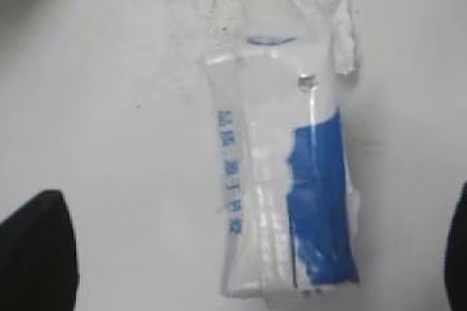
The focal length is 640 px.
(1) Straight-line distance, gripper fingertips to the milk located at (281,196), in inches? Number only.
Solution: 1.5
